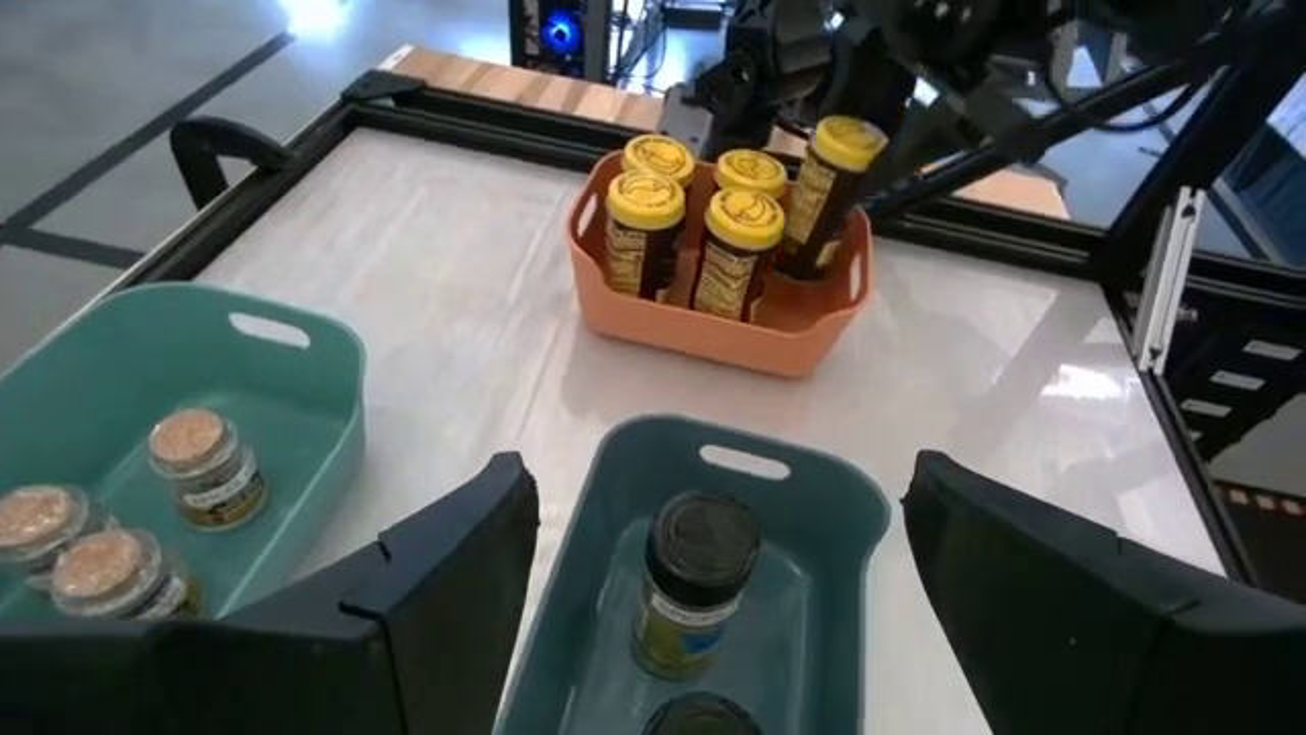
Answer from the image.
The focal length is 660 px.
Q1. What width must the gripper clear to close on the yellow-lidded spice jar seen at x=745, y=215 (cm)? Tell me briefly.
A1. Somewhere near 4.3 cm.

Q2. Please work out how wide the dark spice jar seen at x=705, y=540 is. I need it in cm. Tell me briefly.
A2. About 4.0 cm across.

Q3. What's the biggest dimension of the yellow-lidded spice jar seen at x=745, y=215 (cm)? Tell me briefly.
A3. Looks like 8.4 cm.

